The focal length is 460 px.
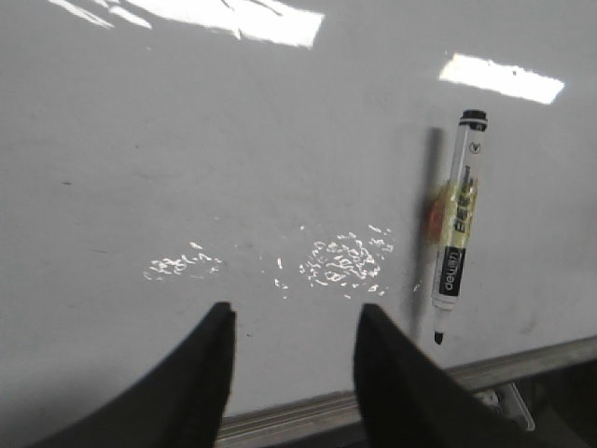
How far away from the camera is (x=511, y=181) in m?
0.32

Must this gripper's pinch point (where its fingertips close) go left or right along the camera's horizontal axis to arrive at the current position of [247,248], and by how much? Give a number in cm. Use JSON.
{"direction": "left", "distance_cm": 2.4}

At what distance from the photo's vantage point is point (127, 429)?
63 millimetres

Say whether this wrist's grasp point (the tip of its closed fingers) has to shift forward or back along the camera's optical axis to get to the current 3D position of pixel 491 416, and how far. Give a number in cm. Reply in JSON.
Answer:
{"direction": "back", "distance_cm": 4.7}

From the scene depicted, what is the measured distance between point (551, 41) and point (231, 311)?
1.099 ft

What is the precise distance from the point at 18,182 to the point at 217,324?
0.12 metres

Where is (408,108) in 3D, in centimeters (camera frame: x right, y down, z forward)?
(6.3, -5.6, 26.6)

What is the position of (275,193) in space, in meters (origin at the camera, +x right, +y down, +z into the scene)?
(-0.012, -0.006, 0.226)

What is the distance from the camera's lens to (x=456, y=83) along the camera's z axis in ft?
0.94

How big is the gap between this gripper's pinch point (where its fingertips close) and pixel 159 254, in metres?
0.10

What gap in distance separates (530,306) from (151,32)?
1.035 feet

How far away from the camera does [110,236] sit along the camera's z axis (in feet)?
0.62

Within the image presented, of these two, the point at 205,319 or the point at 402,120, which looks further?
the point at 402,120

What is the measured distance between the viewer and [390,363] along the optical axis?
0.09 metres

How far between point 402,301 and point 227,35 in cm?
17.6

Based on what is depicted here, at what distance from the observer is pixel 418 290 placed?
0.28 meters

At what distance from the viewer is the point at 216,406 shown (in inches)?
3.58

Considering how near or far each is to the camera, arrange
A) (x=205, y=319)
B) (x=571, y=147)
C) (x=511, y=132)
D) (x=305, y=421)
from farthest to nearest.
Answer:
1. (x=571, y=147)
2. (x=511, y=132)
3. (x=305, y=421)
4. (x=205, y=319)

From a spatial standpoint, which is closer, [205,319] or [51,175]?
[205,319]

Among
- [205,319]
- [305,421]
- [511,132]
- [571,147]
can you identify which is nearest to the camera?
[205,319]

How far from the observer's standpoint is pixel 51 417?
18.3 cm

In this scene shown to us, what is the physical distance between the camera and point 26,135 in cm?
17.2

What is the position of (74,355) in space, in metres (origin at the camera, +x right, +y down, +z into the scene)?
(-0.090, 0.060, 0.186)

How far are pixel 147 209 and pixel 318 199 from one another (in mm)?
86

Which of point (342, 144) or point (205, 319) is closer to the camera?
point (205, 319)

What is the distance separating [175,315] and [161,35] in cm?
12.0

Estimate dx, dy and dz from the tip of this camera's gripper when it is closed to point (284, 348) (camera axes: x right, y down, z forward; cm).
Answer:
(-0.7, 4.0, 11.8)
